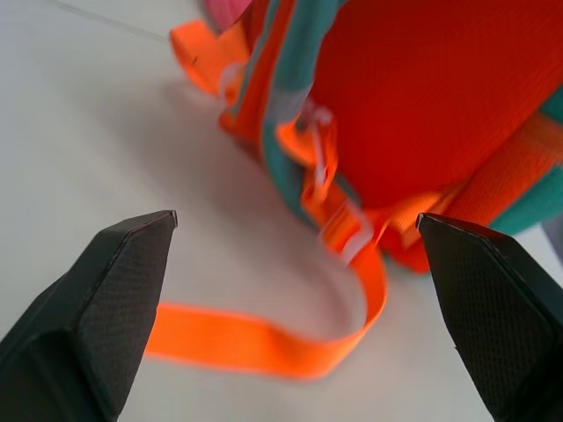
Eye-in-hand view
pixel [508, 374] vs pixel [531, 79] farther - Pixel [531, 79]
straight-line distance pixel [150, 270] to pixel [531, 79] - 15.3 centimeters
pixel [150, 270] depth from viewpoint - 8.2 centimeters
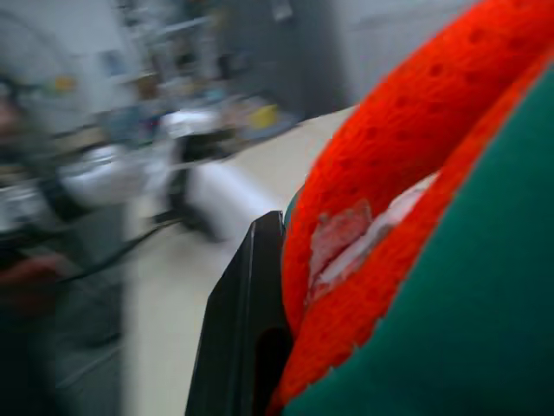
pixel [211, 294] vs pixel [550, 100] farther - Pixel [211, 294]
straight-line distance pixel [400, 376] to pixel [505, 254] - 2.1 centimeters
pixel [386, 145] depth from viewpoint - 5.3 centimeters
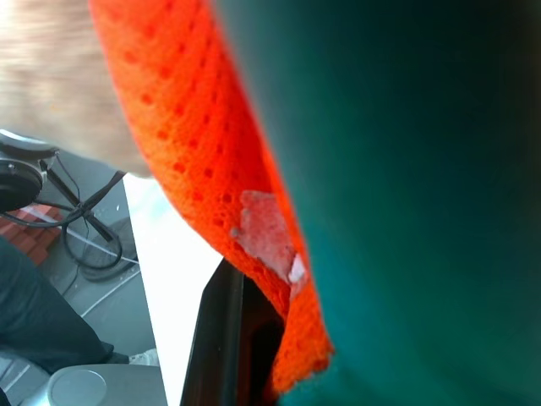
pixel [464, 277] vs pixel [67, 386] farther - Pixel [67, 386]
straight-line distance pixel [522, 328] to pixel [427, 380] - 2.1 centimeters
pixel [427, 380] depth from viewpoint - 6.3 centimeters
